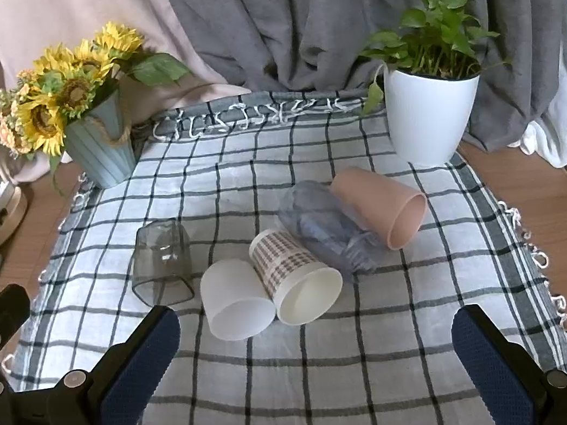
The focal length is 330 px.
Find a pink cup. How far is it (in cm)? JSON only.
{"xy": [381, 208], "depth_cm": 35.7}
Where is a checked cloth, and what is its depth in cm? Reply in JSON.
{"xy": [310, 382], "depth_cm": 28.9}
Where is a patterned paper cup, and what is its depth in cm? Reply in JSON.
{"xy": [297, 279], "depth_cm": 29.6}
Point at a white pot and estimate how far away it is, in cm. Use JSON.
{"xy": [430, 116], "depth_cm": 41.8}
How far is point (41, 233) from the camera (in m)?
0.47
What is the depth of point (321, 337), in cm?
32.2
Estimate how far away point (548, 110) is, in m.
0.46
